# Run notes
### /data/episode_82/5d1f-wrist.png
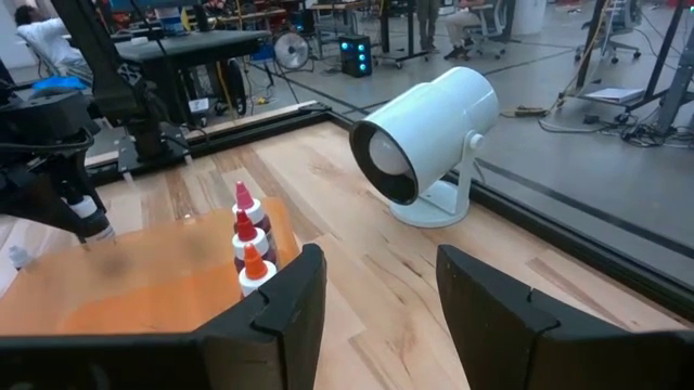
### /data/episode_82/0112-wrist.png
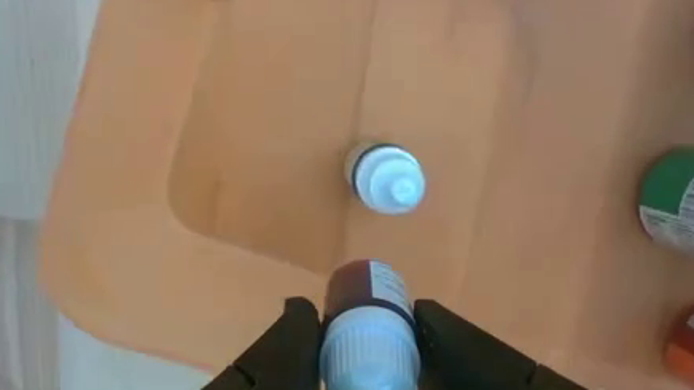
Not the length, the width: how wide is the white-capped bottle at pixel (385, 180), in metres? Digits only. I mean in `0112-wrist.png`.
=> 0.019
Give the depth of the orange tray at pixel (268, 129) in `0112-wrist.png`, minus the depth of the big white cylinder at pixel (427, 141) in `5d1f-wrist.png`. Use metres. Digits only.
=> -0.192
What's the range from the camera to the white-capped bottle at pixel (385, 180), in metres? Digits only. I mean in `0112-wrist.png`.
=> 0.130
